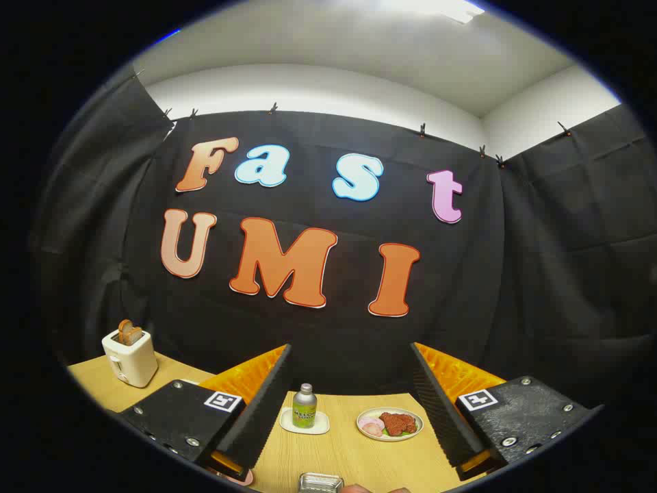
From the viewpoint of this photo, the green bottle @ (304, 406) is forty centimetres away.
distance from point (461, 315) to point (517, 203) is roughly sixty-four centimetres
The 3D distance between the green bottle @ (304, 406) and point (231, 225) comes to seventy-two centimetres.
